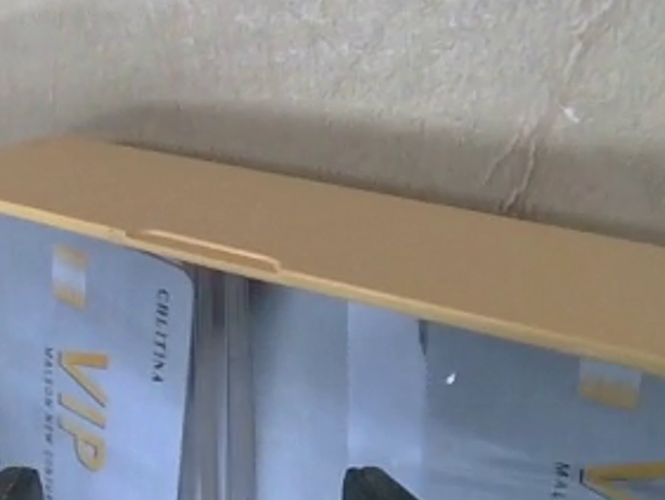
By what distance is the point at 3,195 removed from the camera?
0.161m

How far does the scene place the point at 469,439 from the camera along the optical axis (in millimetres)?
150

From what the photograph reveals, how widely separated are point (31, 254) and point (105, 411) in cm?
3.2

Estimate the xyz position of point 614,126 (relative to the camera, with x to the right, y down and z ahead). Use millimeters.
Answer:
(41, -18, 162)

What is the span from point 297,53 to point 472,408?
0.070 m

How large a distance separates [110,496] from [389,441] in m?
0.064

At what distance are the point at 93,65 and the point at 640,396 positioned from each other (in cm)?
12.0

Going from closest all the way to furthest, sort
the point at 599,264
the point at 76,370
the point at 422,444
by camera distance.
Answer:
the point at 599,264, the point at 422,444, the point at 76,370

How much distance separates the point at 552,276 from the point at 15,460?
4.98 inches

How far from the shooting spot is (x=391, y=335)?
15.3 centimetres

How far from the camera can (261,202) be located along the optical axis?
5.94 inches

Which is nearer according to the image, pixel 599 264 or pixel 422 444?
pixel 599 264

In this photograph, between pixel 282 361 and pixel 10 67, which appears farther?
pixel 10 67

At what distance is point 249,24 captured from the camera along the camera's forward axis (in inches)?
7.22

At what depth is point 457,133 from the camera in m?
0.173

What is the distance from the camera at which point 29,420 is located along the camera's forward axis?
19.8 cm

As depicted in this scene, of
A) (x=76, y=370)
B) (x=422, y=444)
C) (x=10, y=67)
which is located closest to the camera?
(x=422, y=444)

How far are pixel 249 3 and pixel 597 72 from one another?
5.9 cm

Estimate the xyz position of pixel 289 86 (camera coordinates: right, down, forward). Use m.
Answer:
(-0.008, -0.028, 0.183)

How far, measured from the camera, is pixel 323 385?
165 mm

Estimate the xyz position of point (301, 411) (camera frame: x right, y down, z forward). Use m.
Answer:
(-0.005, 0.027, 0.169)

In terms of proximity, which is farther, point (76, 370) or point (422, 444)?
point (76, 370)

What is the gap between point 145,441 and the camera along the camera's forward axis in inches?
7.19
